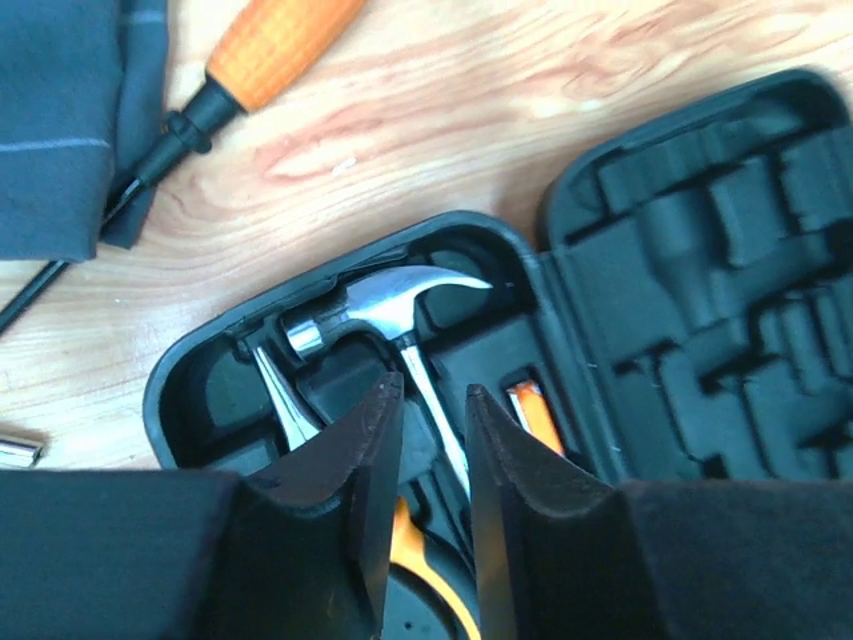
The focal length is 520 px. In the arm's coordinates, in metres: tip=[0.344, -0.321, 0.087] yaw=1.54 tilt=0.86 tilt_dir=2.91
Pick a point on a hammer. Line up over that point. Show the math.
Hammer: pixel (377, 306)
Where the gripper would land: (407, 371)
Error right in the picture ≈ -0.012 m
Error up in the picture ≈ 0.024 m
Picture right, in the arm's axes = (cos(yaw), sin(yaw)) = (cos(1.54), sin(1.54)) = (0.031, 1.000)
Picture up, in the arm's axes = (-sin(yaw), cos(yaw)) = (-1.000, 0.031)
Move = error right × picture right + error up × picture up = -0.012 × (0.031, 1.000) + 0.024 × (-1.000, 0.031) = (-0.024, -0.011) m
New position = tip + move = (0.344, -0.321) + (-0.024, -0.011) = (0.320, -0.332) m
Length of the move = √((-0.024)² + (-0.011)²) = 0.026 m
Lined up before moving (within 0.02 m)? 0.026 ≥ 0.02, so no
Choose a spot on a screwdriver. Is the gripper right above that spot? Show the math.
Screwdriver: pixel (276, 39)
Where the gripper would land: (407, 371)
Error right in the picture ≈ -0.047 m
Error up in the picture ≈ 0.111 m
Picture right, in the arm's axes = (cos(yaw), sin(yaw)) = (cos(1.54), sin(1.54)) = (0.031, 1.000)
Picture up, in the arm's axes = (-sin(yaw), cos(yaw)) = (-1.000, 0.031)
Move = error right × picture right + error up × picture up = -0.047 × (0.031, 1.000) + 0.111 × (-1.000, 0.031) = (-0.112, -0.044) m
New position = tip + move = (0.344, -0.321) + (-0.112, -0.044) = (0.232, -0.365) m
Length of the move = √((-0.112)² + (-0.044)²) = 0.120 m
Lined up (within 0.02 m)? 0.120 ≥ 0.02, so no
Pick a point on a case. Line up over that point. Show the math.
Case: pixel (676, 319)
Where the gripper would land: (407, 371)
Error right in the picture ≈ 0.116 m
Error up in the picture ≈ 0.021 m
Picture right, in the arm's axes = (cos(yaw), sin(yaw)) = (cos(1.54), sin(1.54)) = (0.031, 1.000)
Picture up, in the arm's axes = (-sin(yaw), cos(yaw)) = (-1.000, 0.031)
Move = error right × picture right + error up × picture up = 0.116 × (0.031, 1.000) + 0.021 × (-1.000, 0.031) = (-0.017, 0.117) m
New position = tip + move = (0.344, -0.321) + (-0.017, 0.117) = (0.327, -0.204) m
Length of the move = √((-0.017)² + 0.117²) = 0.118 m
Lined up before moving (within 0.02 m)? 0.118 ≥ 0.02, so no
